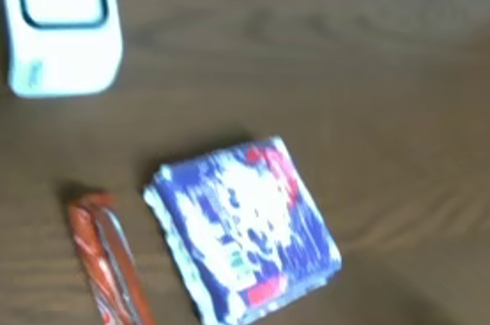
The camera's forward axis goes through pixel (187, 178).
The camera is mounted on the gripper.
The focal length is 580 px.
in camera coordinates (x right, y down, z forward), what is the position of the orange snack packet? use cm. (-6.5, 4.4, 42.0)
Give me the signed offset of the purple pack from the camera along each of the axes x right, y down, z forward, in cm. (4.8, 5.3, 44.0)
